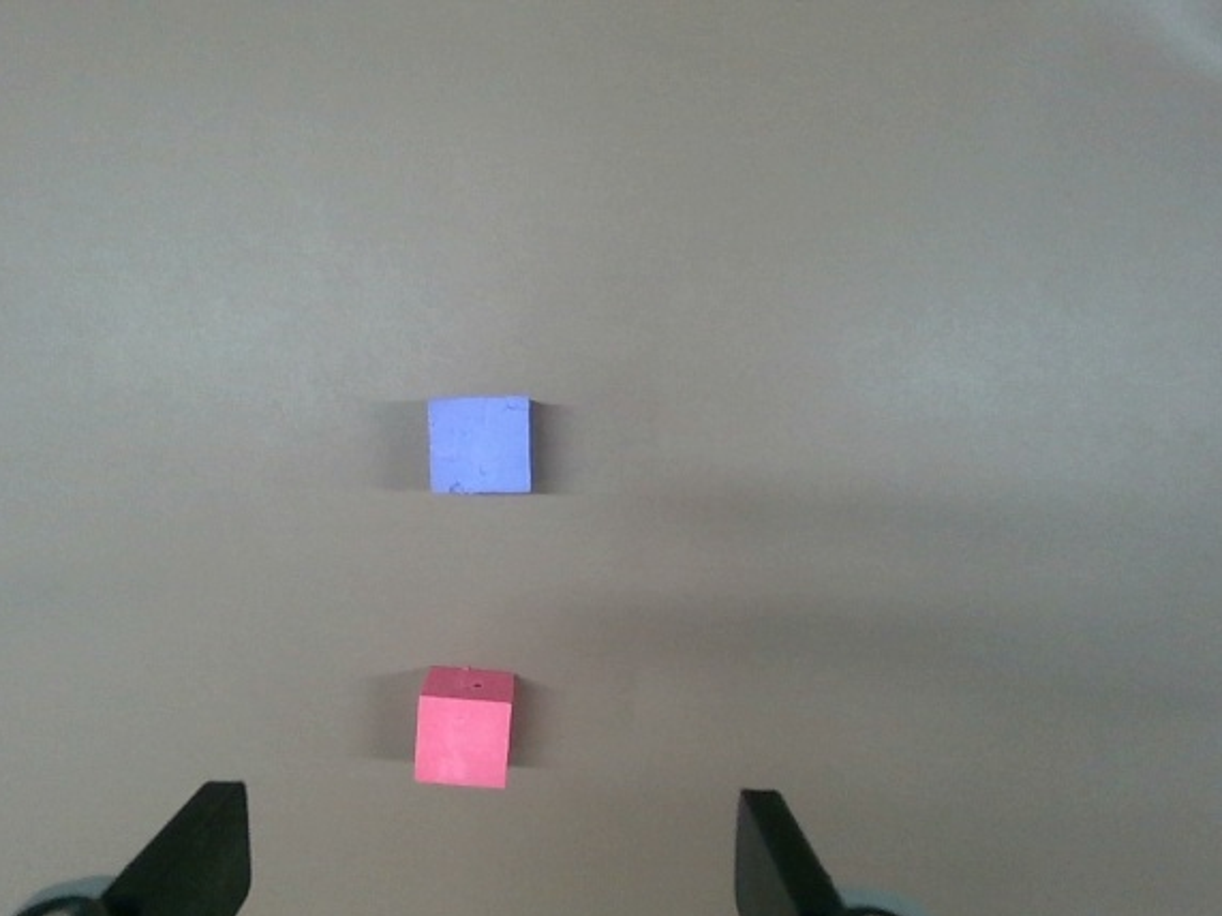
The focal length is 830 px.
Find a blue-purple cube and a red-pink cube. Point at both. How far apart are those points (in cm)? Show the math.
Blue-purple cube: at (480, 433), depth ≈ 50.9 cm
Red-pink cube: at (465, 705), depth ≈ 53.4 cm
Offset across the image ≈ 17.3 cm
Depth offset = 53.4 − 50.9 = 2.5 cm
Total distance = √(offset across the image² + depth offset²) = √(17.3² + 2.5²) = 17.5 cm
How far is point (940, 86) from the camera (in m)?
0.539
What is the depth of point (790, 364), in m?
0.564
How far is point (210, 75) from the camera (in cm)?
53.3
